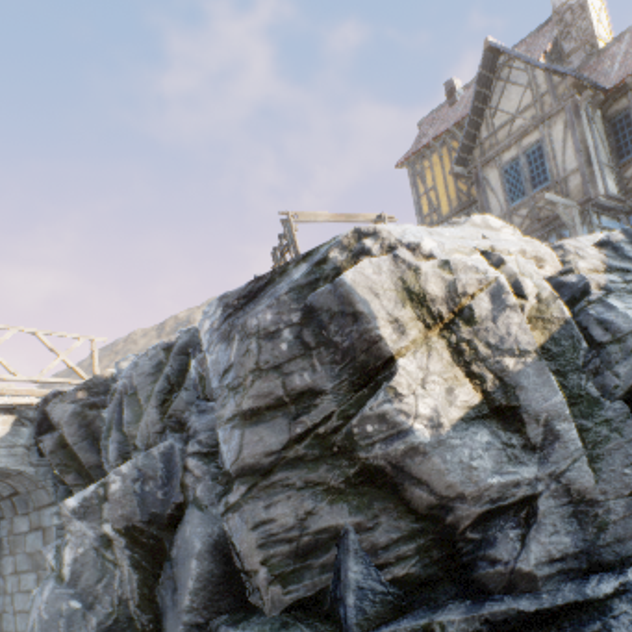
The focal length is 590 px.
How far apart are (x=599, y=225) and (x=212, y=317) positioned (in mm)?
12088

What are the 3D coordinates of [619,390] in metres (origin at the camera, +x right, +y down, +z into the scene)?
(3.26, 0.78, 5.90)

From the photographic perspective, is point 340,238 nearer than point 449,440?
No

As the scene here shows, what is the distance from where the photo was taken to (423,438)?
20.0 ft

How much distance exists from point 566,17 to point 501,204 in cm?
759

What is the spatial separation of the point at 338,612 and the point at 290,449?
1.88m

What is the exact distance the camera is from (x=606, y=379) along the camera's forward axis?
5.99 meters

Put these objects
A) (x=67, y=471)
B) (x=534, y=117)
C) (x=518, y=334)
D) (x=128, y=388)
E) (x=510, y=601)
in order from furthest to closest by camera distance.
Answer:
1. (x=534, y=117)
2. (x=67, y=471)
3. (x=128, y=388)
4. (x=518, y=334)
5. (x=510, y=601)

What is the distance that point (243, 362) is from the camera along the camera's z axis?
24.8 feet

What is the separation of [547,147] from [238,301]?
494 inches

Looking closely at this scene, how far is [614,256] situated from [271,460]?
5353 mm

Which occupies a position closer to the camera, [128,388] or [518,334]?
[518,334]

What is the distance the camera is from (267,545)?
6.66 m

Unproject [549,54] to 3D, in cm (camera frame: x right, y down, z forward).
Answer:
(816, -895, 2089)

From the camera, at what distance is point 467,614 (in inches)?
212

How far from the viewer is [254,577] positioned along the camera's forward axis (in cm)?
672

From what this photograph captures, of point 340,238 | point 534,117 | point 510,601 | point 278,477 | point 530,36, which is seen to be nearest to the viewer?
point 510,601

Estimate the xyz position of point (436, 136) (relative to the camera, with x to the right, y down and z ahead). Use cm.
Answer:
(462, -661, 2286)

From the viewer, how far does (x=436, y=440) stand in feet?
19.9

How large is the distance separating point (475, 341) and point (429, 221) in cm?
1750

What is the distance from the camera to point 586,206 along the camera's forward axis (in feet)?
52.0

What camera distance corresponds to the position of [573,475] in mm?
5730
